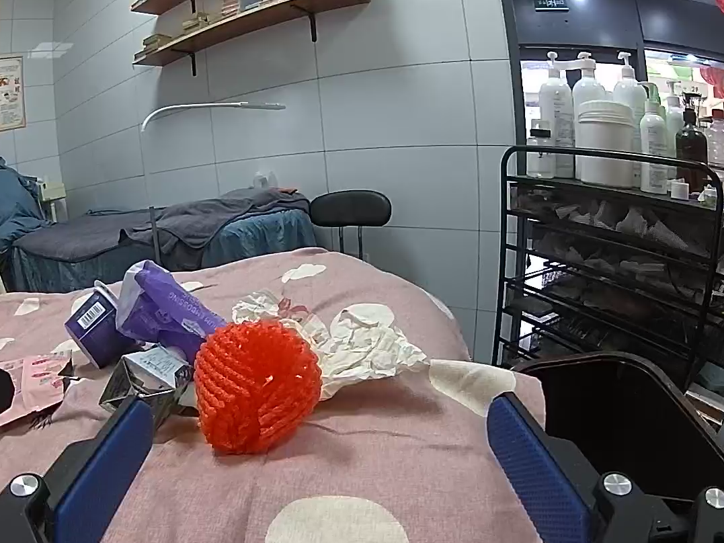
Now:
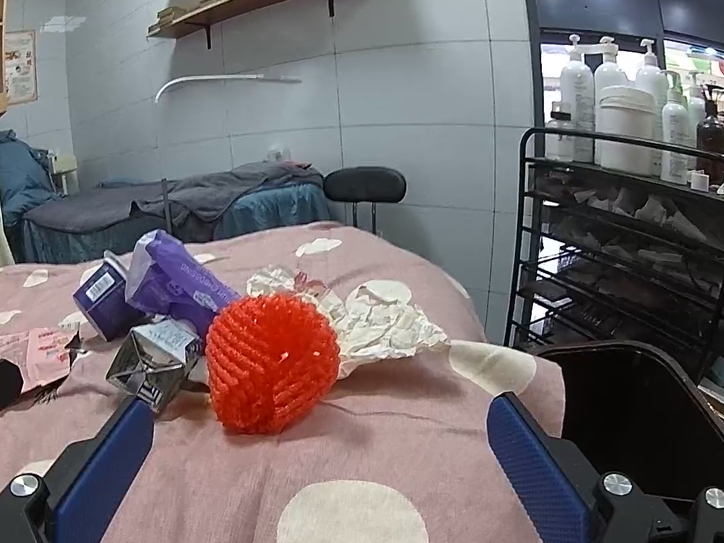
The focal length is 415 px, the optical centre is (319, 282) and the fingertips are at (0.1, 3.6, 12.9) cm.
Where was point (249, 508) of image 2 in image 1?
[237, 523]
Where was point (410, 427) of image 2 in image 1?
[391, 444]
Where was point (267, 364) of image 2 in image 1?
[252, 387]
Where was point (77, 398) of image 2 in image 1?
[71, 424]
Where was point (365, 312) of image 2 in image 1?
[347, 335]
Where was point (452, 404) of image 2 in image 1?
[432, 421]
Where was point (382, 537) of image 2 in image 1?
out of view
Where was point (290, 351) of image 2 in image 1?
[274, 374]
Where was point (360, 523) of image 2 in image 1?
[344, 536]
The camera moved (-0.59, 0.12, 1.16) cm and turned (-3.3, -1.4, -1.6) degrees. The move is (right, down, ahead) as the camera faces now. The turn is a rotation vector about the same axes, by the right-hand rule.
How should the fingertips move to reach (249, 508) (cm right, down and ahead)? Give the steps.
In image 1: (237, 523)
Lens distortion: too large to triangulate
Depth by eye ~ 17.3 cm
Right of the camera ~ -3.3 cm
Down from the camera ~ 10.7 cm
Offset = (right, down, depth) - fingertips = (-3.3, 10.7, 17.3) - (0.1, 3.6, 12.9) = (-3.4, 7.1, 4.4) cm
Would closing now pinch that exact spot? no
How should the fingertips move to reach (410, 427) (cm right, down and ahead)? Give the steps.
In image 1: (391, 444)
Lens distortion: small
Without the rotation = (391, 444) rotated by (3.3, 1.4, 1.6) degrees = (396, 420)
Parallax in x = 396 - 410 = -14 px
Pixels from centre = 396 - 319 = 77 px
Depth = (focal length * move right - pixels from centre * move ahead) / parallax = (415 * (-0.59) - 77 * 1.16) / (-14) = (-244.85 - 89.32) / (-14) = -334.17 / (-14) = 23.9 cm
Right of the camera ~ 5.6 cm
Down from the camera ~ 8.8 cm
Offset = (right, down, depth) - fingertips = (5.6, 8.8, 23.9) - (0.1, 3.6, 12.9) = (5.5, 5.2, 11.0) cm
Would closing now pinch that exact spot? no
